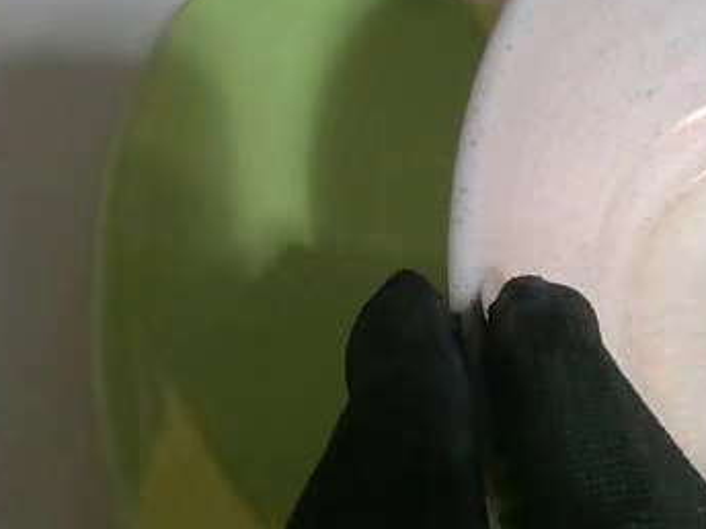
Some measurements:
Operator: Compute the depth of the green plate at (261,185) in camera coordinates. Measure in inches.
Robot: 6.1
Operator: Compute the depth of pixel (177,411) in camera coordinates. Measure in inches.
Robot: 5.1
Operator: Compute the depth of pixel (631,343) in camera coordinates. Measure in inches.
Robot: 5.3
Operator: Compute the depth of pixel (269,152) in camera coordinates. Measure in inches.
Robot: 6.2
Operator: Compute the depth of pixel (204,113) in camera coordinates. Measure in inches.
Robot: 6.2
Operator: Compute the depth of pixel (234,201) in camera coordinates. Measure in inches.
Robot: 5.9
